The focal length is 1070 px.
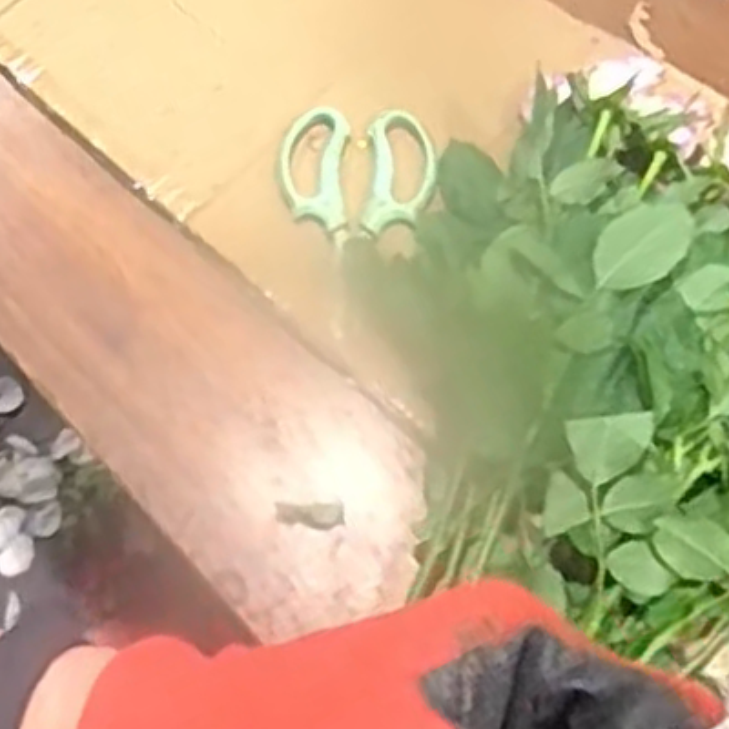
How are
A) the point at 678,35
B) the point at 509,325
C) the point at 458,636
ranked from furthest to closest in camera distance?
the point at 678,35 > the point at 509,325 > the point at 458,636

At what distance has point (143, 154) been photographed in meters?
0.722

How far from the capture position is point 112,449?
0.657 meters

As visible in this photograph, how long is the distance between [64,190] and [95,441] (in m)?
0.178

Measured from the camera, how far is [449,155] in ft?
2.339

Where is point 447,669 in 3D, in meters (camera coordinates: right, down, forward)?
(0.017, 0.063, 0.248)

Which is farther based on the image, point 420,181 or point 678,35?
point 678,35

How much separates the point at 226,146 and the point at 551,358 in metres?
0.260

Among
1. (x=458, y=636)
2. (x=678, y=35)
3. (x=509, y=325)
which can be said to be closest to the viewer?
(x=458, y=636)

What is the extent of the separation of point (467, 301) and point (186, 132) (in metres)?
0.231

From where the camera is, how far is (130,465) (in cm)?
65.5

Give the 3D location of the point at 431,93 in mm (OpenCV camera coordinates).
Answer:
(46, -185, 722)

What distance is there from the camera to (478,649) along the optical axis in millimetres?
251

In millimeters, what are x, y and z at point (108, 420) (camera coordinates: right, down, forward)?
(-157, 33, 661)

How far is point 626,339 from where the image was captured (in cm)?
61.4

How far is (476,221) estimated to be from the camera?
682mm

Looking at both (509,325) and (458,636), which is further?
(509,325)

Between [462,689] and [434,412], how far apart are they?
404 mm

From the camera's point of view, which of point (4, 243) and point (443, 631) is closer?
point (443, 631)

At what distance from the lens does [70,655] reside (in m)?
0.280

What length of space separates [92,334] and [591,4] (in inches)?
17.31

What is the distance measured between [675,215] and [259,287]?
25.5cm

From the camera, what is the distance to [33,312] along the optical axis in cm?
68.0
